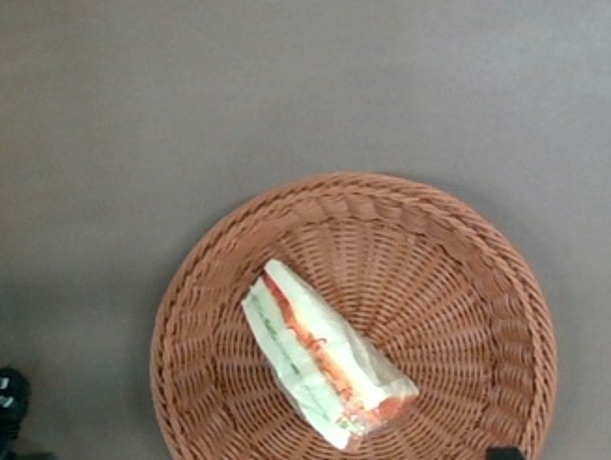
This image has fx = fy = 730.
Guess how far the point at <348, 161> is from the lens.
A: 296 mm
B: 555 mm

B

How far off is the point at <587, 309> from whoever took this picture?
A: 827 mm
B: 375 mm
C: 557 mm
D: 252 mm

C

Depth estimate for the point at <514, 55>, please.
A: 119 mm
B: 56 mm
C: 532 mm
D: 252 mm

C

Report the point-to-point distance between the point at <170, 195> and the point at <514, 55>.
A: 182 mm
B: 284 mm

B

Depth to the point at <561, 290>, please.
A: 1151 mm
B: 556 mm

B

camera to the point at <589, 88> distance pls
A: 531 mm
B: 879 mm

A

